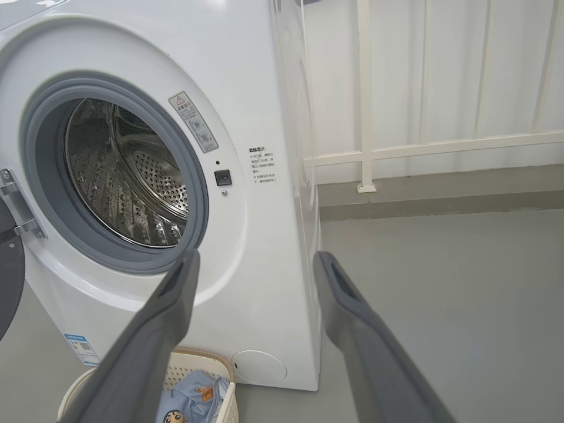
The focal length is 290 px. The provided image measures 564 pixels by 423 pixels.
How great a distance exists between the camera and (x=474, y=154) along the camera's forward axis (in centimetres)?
116.5

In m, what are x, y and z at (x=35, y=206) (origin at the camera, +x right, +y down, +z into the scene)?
(-0.433, -0.009, 0.454)

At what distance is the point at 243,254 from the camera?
0.413m

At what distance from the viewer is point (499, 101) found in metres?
1.001

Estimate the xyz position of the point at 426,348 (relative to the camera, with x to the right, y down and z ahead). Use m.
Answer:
(0.296, 0.284, 0.627)

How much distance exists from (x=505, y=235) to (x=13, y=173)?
126.7cm

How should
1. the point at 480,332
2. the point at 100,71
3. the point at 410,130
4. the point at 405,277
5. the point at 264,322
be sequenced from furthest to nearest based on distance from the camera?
the point at 410,130 → the point at 405,277 → the point at 480,332 → the point at 264,322 → the point at 100,71

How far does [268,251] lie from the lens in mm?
404

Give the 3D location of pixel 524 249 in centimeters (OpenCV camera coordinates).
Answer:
(68.9, 11.0, 88.9)

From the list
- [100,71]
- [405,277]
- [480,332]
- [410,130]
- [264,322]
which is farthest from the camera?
[410,130]

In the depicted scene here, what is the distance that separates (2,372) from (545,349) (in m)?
1.262

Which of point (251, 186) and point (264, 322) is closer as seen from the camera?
point (251, 186)

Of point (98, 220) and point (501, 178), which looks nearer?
point (98, 220)

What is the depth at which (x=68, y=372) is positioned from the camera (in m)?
0.641

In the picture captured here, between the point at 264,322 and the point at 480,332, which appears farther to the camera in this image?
the point at 480,332

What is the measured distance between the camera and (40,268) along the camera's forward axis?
1.640 feet

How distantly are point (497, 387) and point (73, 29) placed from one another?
855 mm

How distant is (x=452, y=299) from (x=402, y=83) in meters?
0.694

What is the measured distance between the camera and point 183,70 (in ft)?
1.048

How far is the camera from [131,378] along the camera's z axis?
0.054 metres

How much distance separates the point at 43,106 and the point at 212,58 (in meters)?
0.274

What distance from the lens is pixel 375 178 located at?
4.063ft

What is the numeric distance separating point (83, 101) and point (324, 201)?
86.4 centimetres
